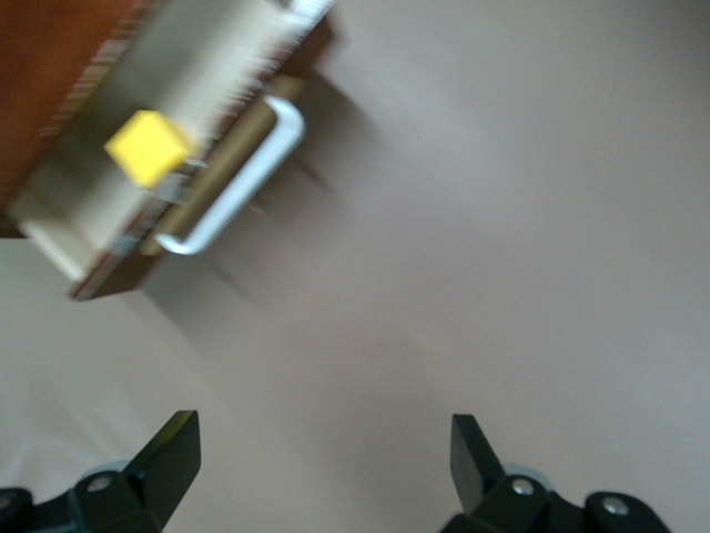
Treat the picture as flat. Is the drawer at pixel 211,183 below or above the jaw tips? Above.
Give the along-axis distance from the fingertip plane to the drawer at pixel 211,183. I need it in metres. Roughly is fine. 0.22 m.
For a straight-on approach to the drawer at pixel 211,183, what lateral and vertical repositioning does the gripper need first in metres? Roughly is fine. Left: 0.11 m, then up: 0.11 m.
